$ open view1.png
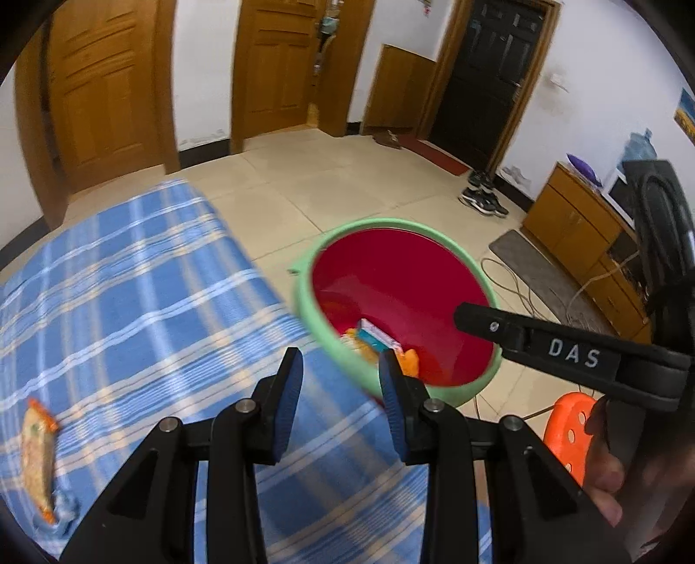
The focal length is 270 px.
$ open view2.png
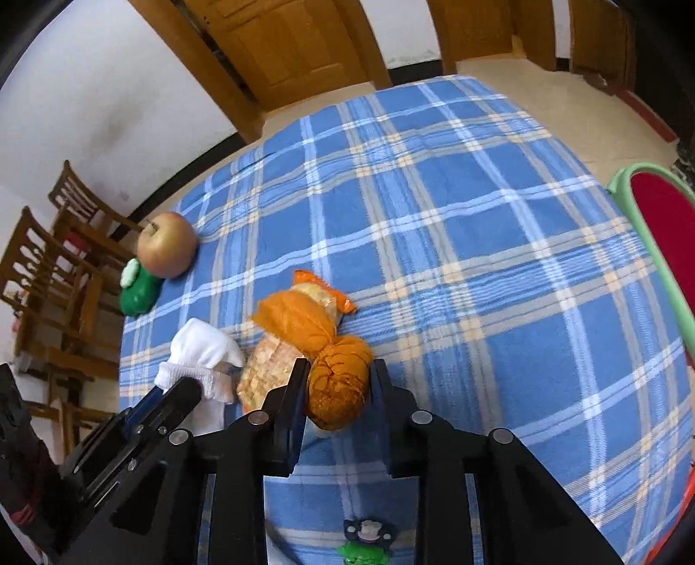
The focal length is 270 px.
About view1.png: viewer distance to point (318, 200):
4 ft
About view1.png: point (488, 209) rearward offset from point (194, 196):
4 ft
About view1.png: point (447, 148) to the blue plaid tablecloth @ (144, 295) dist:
9 ft
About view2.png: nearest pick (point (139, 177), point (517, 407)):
point (517, 407)
